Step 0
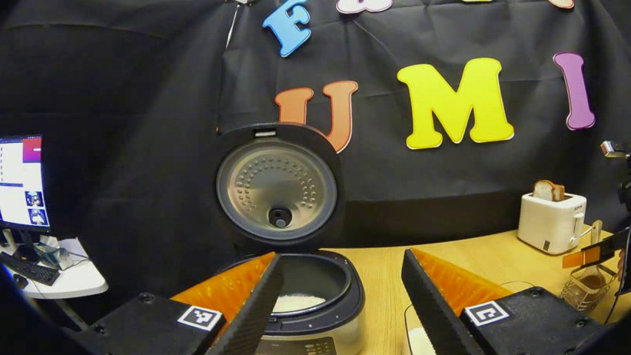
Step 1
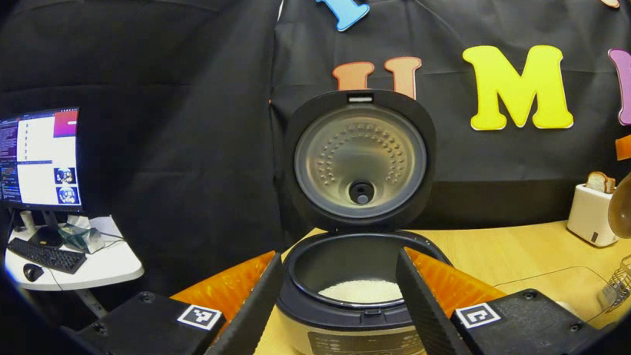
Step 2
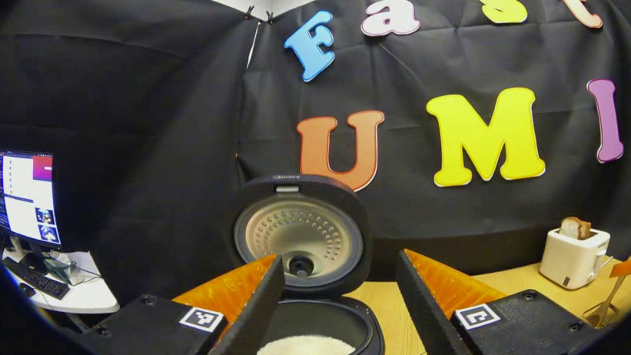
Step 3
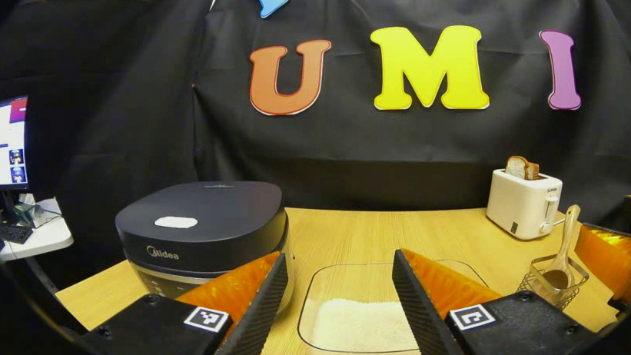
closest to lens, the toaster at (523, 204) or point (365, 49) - The toaster at (523, 204)
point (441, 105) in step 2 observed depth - 59.6 cm
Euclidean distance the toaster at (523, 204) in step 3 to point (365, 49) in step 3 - 64.5 cm
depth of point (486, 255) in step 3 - 37.8 cm
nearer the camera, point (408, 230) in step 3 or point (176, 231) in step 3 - Point (176, 231) in step 3
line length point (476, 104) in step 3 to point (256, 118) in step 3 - 71.2 cm
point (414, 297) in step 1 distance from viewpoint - 10.2 cm
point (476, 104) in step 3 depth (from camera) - 51.8 cm
